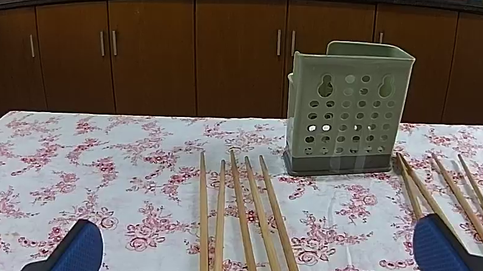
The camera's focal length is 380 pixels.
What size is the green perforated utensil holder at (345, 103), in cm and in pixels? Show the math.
Physical size: about 15.1 cm
Edge pixels: (346, 173), (352, 42)
Size in pixels = sqrt((352 - 346)^2 + (173 - 42)^2) = 131 px
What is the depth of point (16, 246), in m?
0.268
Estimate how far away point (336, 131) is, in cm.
39.9
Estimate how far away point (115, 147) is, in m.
0.451
